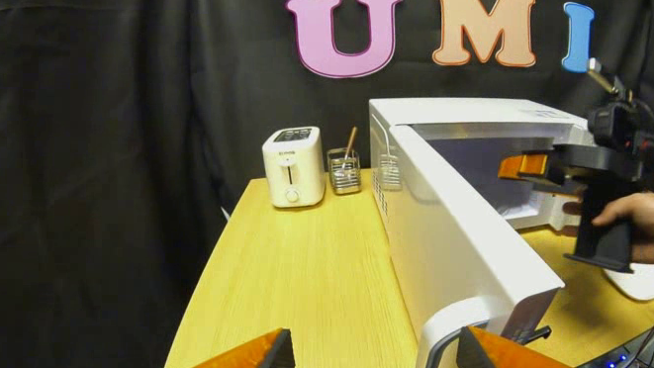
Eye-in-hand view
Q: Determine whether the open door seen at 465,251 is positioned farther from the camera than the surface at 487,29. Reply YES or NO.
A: NO
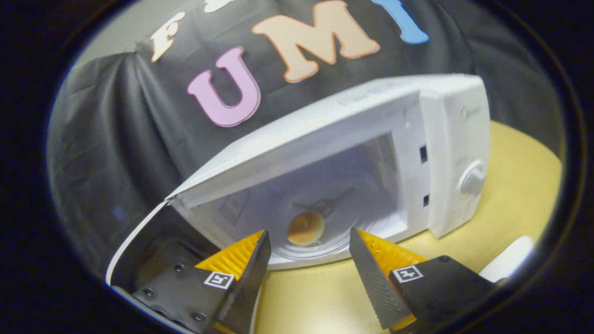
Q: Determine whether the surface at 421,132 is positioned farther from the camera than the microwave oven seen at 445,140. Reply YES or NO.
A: YES
